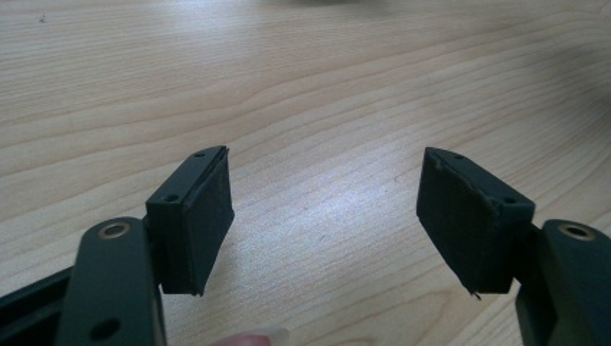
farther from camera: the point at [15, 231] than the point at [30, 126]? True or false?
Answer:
false
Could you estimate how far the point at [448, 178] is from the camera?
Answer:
The depth is 0.086 metres.
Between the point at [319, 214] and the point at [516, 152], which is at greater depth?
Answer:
It would be the point at [516, 152].
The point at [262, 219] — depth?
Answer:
Close to 0.132 metres.
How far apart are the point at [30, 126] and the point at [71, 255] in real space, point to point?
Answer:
Around 0.065 metres.
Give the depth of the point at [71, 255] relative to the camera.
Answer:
I'd estimate 0.112 metres.
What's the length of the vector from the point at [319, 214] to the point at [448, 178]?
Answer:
roughly 0.064 metres
